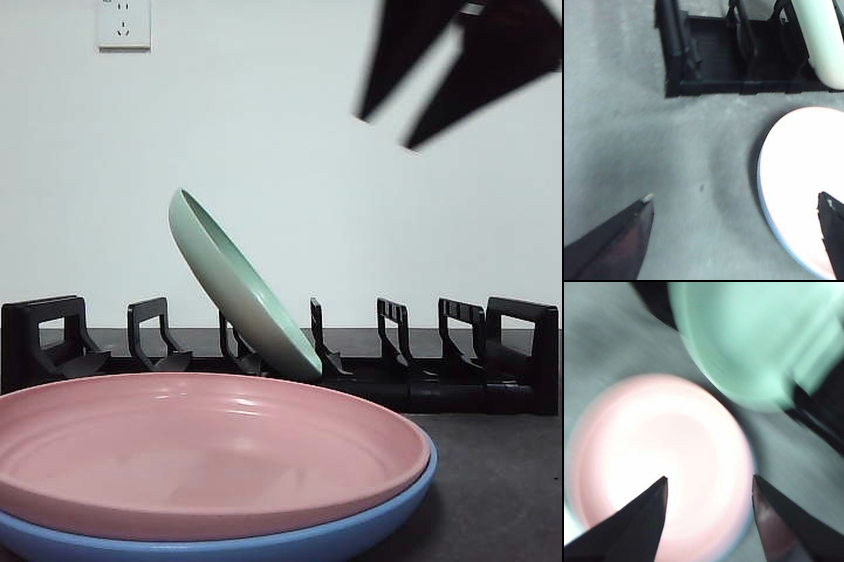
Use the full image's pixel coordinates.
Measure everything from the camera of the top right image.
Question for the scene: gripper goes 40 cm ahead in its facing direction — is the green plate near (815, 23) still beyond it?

No.

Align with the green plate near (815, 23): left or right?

Right.

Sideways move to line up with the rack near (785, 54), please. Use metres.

0.064 m to the right.

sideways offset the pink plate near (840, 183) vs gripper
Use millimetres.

125 mm to the right.

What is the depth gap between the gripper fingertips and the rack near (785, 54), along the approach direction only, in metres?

0.311 m.

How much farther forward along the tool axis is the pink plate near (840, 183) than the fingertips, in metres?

0.225 m.

